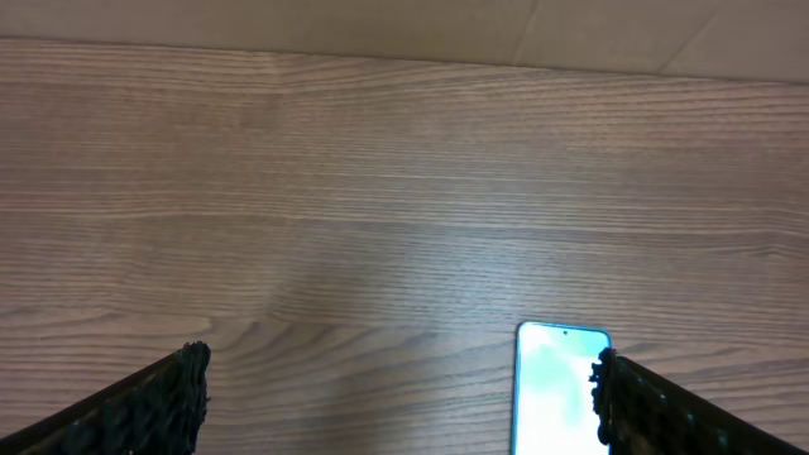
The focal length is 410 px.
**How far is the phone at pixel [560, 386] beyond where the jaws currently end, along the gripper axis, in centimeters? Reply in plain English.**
For the fingertips to be even with the phone at pixel [560, 386], the arm must advance 16.6 centimeters.

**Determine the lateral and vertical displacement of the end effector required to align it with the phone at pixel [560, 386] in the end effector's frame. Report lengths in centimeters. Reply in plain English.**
Aligning the claw with the phone at pixel [560, 386] in the end effector's frame takes 12.3 centimeters to the right and 18.4 centimeters down.

